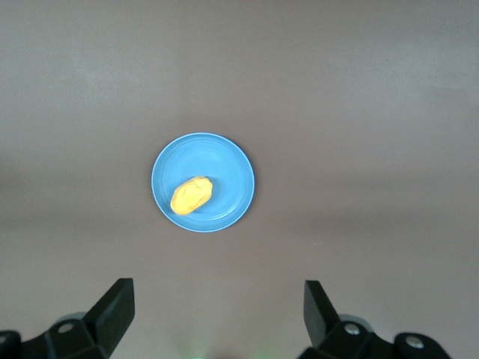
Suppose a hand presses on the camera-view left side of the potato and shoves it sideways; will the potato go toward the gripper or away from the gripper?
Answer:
toward the gripper
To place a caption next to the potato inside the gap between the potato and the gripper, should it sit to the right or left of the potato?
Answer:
right
